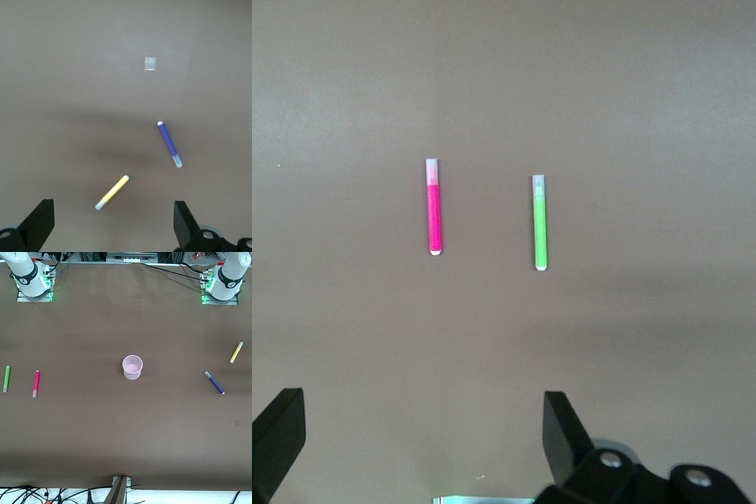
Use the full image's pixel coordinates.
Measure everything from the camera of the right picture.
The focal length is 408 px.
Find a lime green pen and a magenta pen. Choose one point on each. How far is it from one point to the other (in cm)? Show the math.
Lime green pen: pixel (538, 224), depth ≈ 56.7 cm
Magenta pen: pixel (433, 206), depth ≈ 57.2 cm
Difference across the image ≈ 14.9 cm
Depth difference = 57.2 - 56.7 = 0.5 cm
Straight-line distance = √(difference across the image² + depth difference²) = √(14.9² + 0.5²) = 14.9 cm
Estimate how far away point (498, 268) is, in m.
0.585
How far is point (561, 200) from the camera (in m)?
0.563
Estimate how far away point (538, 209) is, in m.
0.564
